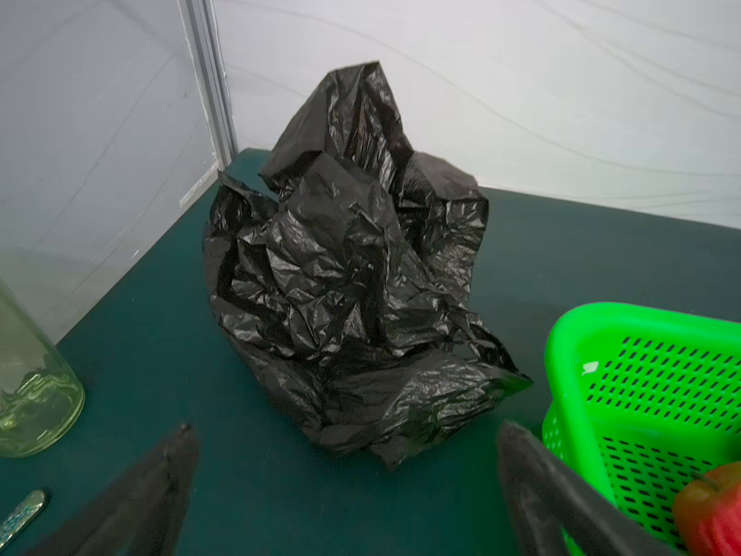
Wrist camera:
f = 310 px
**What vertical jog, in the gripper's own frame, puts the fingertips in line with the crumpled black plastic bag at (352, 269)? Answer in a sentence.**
The TCP, moving up or down in the gripper frame to center on the crumpled black plastic bag at (352, 269), needs to go 0.9 inches down.

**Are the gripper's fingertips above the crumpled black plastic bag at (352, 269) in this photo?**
No.

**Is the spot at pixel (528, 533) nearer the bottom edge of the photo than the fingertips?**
Yes.

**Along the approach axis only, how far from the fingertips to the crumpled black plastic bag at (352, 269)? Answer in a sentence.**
Counting only the direction the gripper points, the crumpled black plastic bag at (352, 269) is ahead of the jaw tips by 6.2 inches.

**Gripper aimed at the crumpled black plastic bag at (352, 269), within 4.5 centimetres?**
yes

